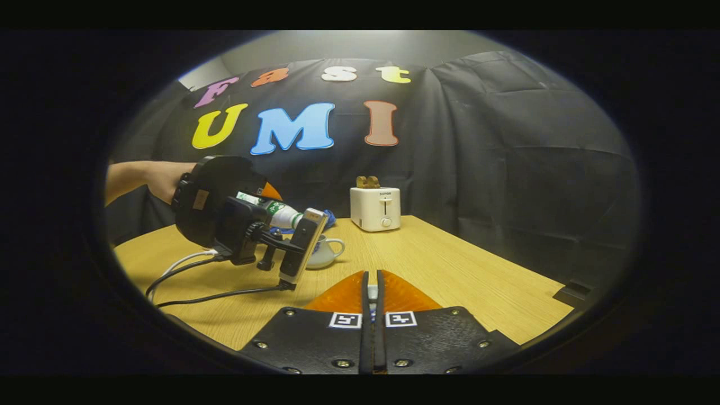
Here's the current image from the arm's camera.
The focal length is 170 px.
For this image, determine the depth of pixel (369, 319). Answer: 6.9 centimeters
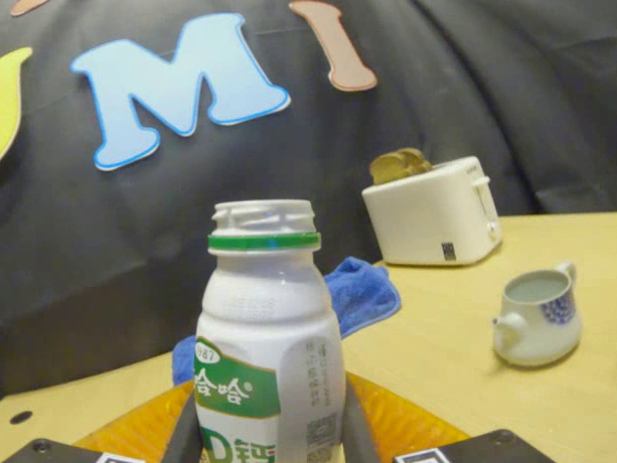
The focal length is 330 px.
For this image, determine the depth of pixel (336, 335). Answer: 11.0 centimeters
